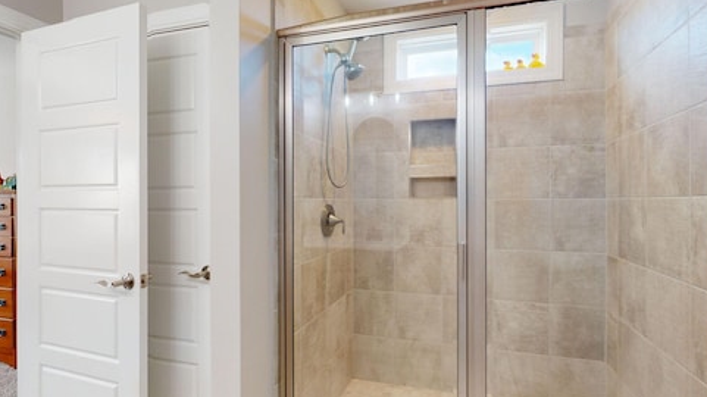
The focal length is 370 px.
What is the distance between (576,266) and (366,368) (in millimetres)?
1278

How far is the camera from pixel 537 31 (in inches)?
68.2

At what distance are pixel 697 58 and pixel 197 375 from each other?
7.74ft

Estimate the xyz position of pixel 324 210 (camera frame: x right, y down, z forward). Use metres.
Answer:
(-0.14, 0.06, 1.89)

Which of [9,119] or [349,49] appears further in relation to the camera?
[9,119]

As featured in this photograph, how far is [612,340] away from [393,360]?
1.14m

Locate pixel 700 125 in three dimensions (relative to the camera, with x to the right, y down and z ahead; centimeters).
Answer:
(119, -25, 121)

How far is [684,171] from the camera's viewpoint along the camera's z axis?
1285mm

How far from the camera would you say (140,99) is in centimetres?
151

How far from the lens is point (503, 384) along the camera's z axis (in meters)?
1.80

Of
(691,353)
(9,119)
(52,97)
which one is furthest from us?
(9,119)

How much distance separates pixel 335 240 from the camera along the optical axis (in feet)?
6.51

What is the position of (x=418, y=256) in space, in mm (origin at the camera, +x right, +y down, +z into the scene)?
(361, 319, 2005)

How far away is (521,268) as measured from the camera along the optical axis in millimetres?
1914

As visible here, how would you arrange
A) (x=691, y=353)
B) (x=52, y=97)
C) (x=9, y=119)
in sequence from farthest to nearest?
1. (x=9, y=119)
2. (x=52, y=97)
3. (x=691, y=353)

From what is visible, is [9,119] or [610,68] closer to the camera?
[610,68]

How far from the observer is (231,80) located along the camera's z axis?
54.6 inches

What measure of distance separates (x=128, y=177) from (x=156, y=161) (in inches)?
11.0

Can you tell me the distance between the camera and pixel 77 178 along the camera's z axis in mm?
1649

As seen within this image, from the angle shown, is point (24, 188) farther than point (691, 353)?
Yes

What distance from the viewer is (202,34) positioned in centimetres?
171

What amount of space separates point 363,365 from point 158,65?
1.89m

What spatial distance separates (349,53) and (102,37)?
3.43 ft
